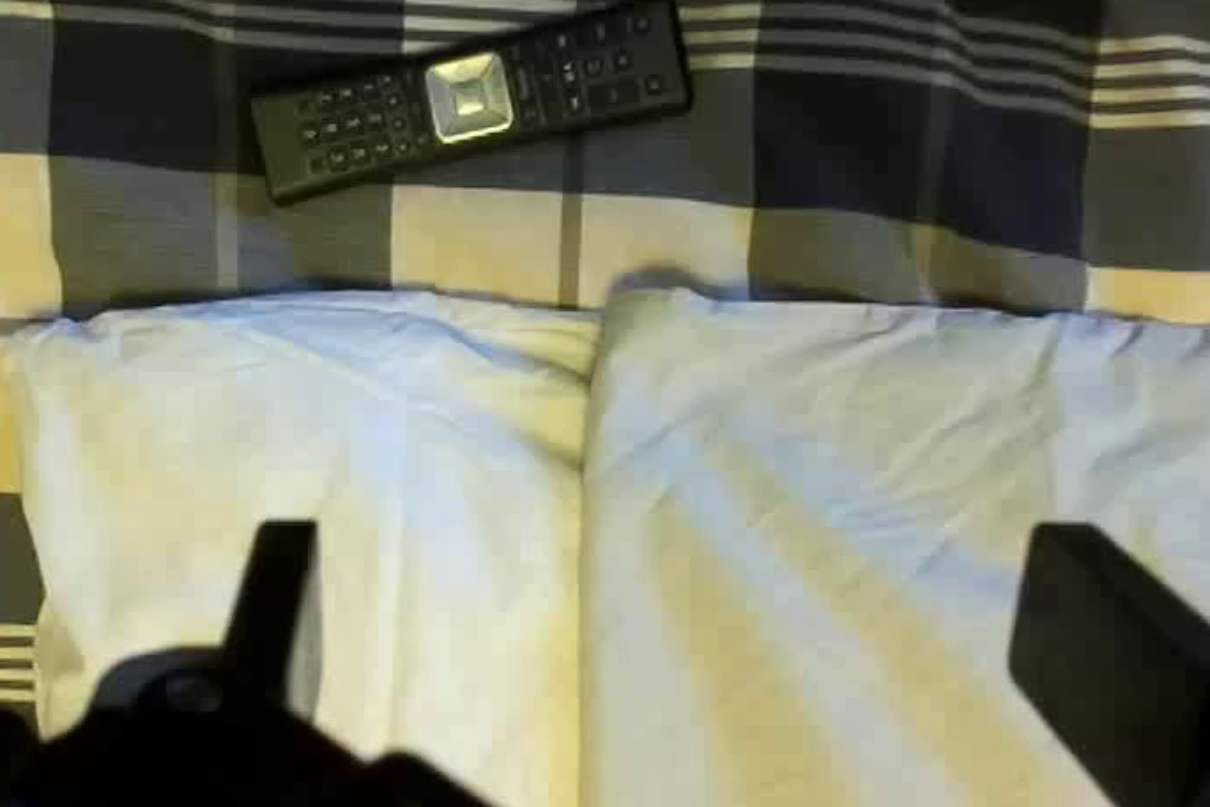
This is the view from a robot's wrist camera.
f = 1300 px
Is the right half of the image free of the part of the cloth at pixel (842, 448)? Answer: no
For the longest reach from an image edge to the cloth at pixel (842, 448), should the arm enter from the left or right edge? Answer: left
